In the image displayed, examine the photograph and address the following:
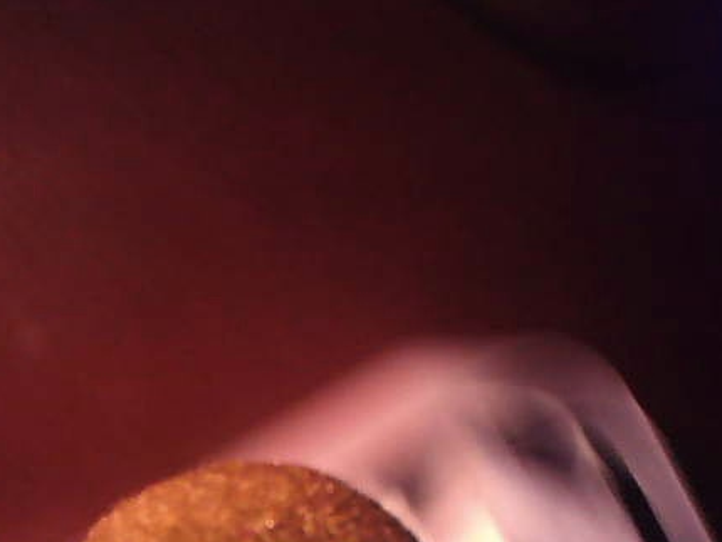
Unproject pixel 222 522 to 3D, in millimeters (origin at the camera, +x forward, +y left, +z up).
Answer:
(98, 18, -32)

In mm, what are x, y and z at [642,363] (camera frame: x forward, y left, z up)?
(330, -118, -39)

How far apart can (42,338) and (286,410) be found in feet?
0.29

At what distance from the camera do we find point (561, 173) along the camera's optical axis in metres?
0.32

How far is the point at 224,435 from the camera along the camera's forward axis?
27.1 centimetres

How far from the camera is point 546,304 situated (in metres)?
0.32

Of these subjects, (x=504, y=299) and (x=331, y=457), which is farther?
(x=504, y=299)

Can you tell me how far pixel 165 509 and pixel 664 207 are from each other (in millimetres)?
291

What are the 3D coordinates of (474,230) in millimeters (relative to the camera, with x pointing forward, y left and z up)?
(309, -45, 16)

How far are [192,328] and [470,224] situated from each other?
0.12 metres

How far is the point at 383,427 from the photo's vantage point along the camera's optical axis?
290mm

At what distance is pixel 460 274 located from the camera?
0.31m

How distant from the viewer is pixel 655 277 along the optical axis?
0.34m

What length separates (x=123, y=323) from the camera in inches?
10.33

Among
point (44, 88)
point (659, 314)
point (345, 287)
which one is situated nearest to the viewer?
point (44, 88)

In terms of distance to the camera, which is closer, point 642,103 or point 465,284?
point 465,284

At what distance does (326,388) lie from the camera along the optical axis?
0.934 ft

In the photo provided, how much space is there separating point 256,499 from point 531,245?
0.774ft

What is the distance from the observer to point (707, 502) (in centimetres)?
33.6

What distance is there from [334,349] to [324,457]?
4.0 cm

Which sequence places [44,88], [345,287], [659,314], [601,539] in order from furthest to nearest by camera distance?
[659,314] > [345,287] > [44,88] > [601,539]

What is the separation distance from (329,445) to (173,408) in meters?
0.06

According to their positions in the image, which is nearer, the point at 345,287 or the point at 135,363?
the point at 135,363
